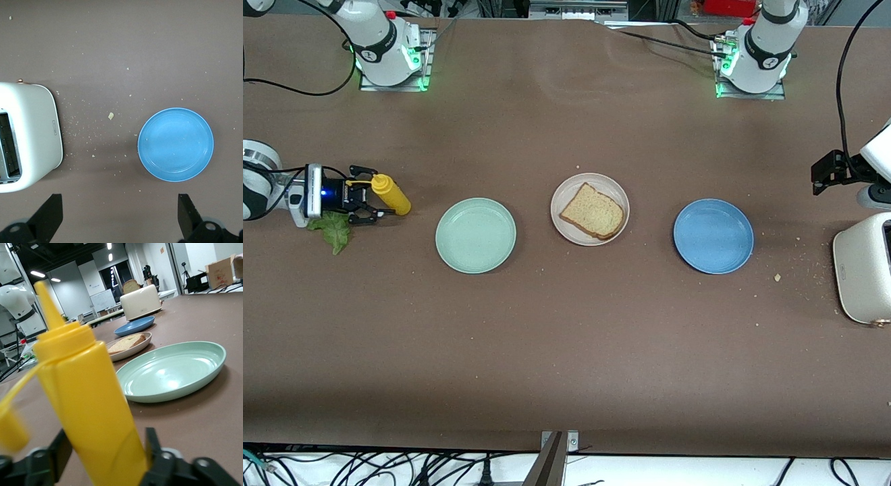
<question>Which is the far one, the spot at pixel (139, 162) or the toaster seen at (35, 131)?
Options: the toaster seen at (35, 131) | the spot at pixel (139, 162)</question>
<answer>the spot at pixel (139, 162)</answer>
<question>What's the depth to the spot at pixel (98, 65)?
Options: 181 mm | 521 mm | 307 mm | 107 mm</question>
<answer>521 mm</answer>
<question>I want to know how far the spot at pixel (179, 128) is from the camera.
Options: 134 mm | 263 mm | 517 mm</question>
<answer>517 mm</answer>
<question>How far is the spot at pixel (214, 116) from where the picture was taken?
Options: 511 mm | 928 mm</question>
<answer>511 mm</answer>
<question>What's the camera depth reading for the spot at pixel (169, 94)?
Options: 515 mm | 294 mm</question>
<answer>515 mm</answer>
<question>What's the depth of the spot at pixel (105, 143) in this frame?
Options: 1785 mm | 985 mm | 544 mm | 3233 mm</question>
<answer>544 mm</answer>
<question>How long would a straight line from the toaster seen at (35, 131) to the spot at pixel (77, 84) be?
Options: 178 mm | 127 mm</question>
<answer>178 mm</answer>
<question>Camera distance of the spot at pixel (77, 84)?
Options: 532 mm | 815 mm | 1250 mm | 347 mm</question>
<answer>532 mm</answer>
